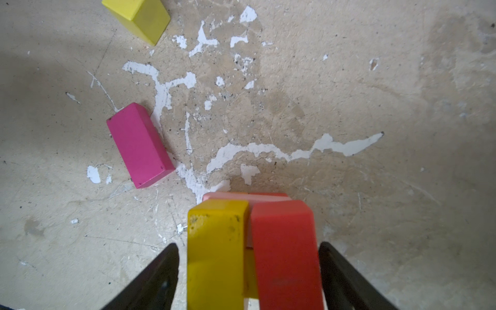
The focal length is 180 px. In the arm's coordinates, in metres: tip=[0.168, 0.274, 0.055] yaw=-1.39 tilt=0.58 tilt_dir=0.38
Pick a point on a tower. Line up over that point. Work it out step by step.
Tower: at (281, 241)
Where the gripper would land: (245, 254)
Gap right in the picture ≈ 0.018 m
Gap up in the picture ≈ 0.012 m
Picture right, in the arm's axes = (cos(yaw), sin(yaw)) = (cos(-1.39), sin(-1.39)) = (0.180, -0.984)
Picture up, in the arm's axes = (-sin(yaw), cos(yaw)) = (0.984, 0.180)
Move = gap right × picture right + gap up × picture up = 0.018 × (0.180, -0.984) + 0.012 × (0.984, 0.180) = (0.015, -0.016) m
Target = tip + move = (0.168, 0.274) + (0.015, -0.016) = (0.183, 0.258) m
Length of the move = √(0.015² + (-0.016)²) = 0.022 m
Lined up to begin with (within 0.02 m)? 0.022 ≥ 0.02, so no
